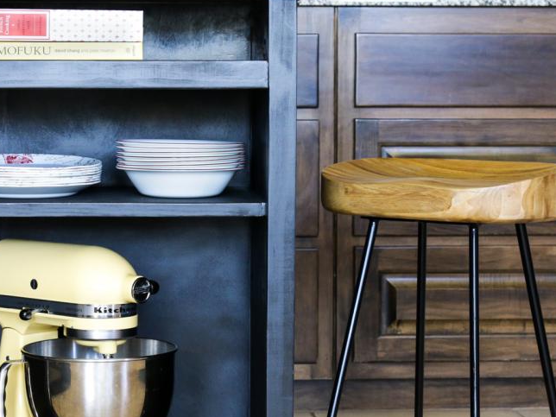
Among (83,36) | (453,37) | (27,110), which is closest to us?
(83,36)

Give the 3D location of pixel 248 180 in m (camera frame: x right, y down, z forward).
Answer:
(-0.05, -0.05, 2.15)

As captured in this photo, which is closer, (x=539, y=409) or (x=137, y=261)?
(x=137, y=261)

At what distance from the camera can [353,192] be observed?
1913mm

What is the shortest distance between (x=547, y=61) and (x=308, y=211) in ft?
2.22

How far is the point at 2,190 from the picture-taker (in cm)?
186

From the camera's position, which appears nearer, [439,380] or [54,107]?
[54,107]

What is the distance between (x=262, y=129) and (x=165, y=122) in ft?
0.80

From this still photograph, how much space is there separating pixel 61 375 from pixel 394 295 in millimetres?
1425

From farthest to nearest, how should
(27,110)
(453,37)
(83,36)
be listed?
(453,37) → (27,110) → (83,36)

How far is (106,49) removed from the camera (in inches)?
70.5

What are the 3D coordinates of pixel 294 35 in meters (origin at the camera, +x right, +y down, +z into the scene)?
(0.02, -0.24, 1.82)

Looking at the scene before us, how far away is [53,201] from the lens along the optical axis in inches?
71.3

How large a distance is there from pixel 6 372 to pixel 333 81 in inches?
55.5

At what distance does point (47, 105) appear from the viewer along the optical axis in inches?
83.8

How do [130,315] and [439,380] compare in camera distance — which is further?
[439,380]

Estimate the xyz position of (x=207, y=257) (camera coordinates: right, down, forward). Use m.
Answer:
(-0.12, 0.08, 2.18)

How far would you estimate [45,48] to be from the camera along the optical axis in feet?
5.83

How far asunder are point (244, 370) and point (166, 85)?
61cm

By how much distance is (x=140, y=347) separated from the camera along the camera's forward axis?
2.03 m

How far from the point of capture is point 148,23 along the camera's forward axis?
2.03m

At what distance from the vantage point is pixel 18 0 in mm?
1899

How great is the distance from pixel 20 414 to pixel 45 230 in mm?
334
